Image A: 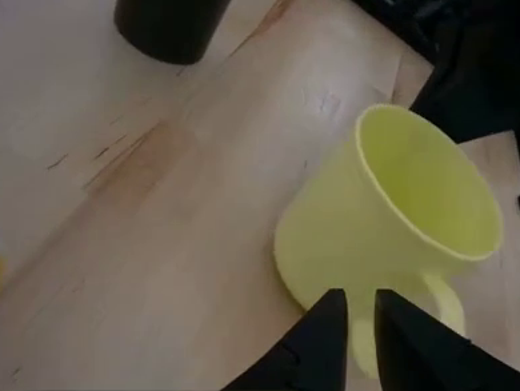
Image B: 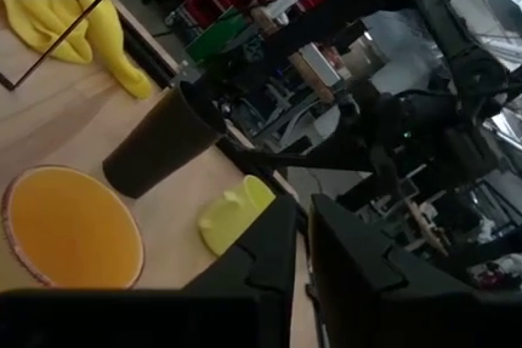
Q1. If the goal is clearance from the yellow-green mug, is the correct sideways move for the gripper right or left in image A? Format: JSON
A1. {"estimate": "left"}

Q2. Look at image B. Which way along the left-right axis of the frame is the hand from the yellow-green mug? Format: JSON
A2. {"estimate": "right"}

